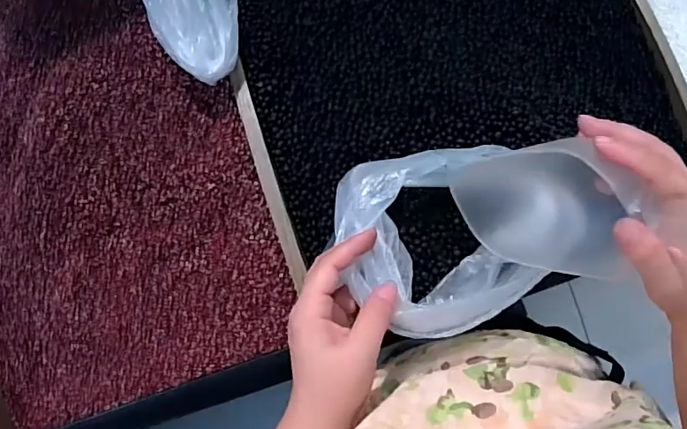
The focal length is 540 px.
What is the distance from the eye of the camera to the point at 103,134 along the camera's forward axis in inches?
19.51

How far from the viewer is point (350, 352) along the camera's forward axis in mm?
339

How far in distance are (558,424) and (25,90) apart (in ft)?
1.981

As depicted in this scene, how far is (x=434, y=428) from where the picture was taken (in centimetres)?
32.2

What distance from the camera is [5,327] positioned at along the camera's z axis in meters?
0.514

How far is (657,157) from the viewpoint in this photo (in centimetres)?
26.2

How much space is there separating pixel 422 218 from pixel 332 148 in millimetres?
106

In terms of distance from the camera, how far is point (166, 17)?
46.8 cm

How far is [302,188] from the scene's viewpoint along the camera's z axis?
0.500 metres

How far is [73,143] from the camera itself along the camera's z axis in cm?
48.5

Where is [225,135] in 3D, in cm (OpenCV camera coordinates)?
(-11.4, -7.7, 51.0)

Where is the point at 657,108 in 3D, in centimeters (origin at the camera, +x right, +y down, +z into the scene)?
(32.2, -12.3, 49.3)

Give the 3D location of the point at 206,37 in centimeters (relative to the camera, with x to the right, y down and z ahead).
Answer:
(-12.9, -16.4, 46.9)

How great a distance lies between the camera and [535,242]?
1.474 feet
